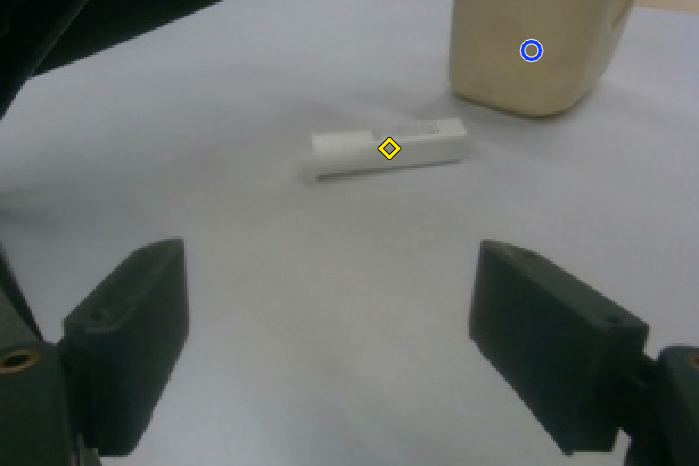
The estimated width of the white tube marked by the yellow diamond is one inch.
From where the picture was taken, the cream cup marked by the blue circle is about nine inches away.
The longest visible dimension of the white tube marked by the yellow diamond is four inches.
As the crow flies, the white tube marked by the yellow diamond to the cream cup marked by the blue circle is four inches.
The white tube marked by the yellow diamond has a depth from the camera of ten inches.
